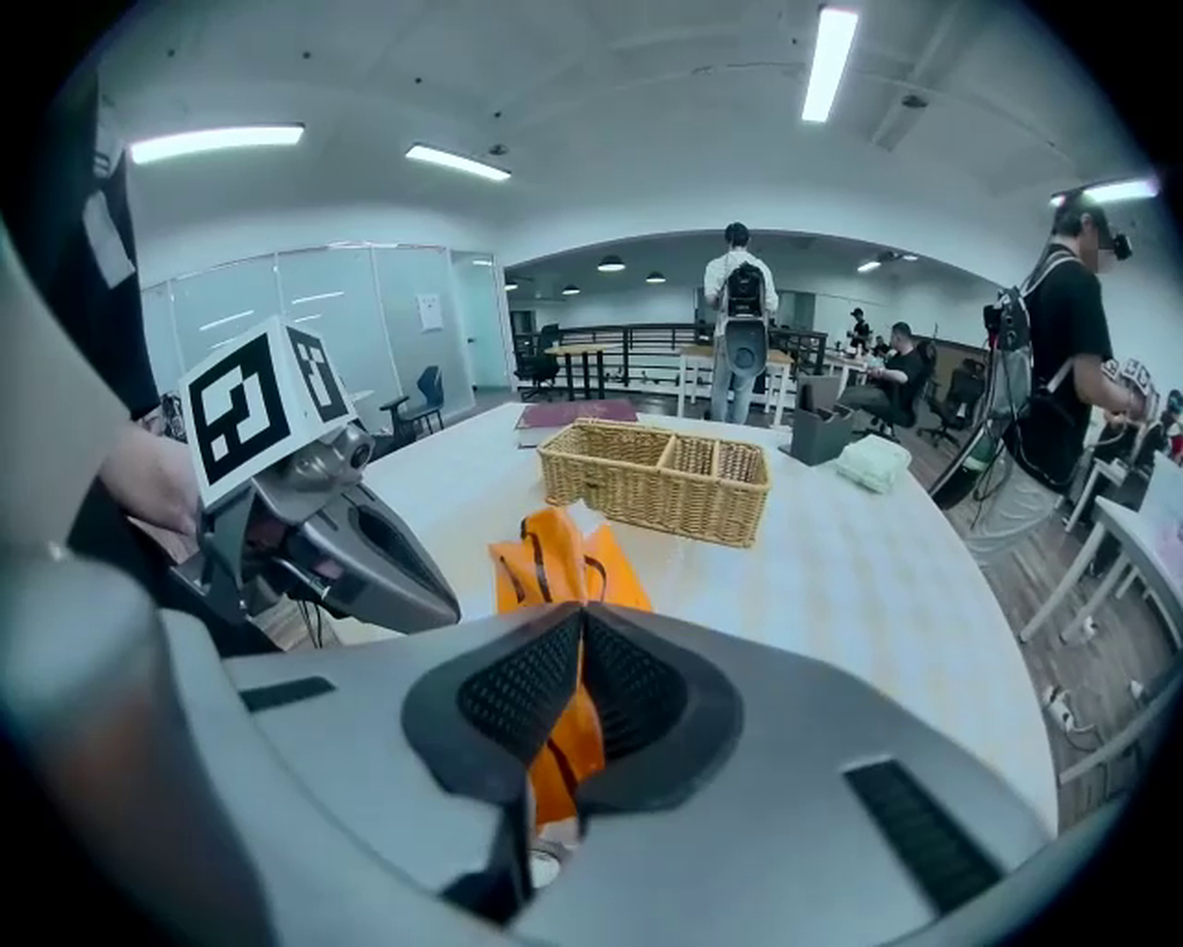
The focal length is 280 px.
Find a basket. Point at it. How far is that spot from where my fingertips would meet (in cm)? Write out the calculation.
Where the fingertips would meet: at (571, 598), depth ≈ 10.7 cm
Basket: at (699, 489), depth ≈ 30.5 cm
Ahead = object depth - fingertip depth = 30.5 - 10.7 = 19.8 cm
Right of the fingertips ≈ 13.4 cm
Down from the fingertips ≈ -2.7 cm
Straight-line distance = √(ahead² + right² + down²) = √(19.8² + 13.4² + (-2.7)²) = 24.1 cm
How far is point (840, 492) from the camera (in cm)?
38.7
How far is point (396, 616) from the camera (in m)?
0.123
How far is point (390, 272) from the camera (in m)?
2.515
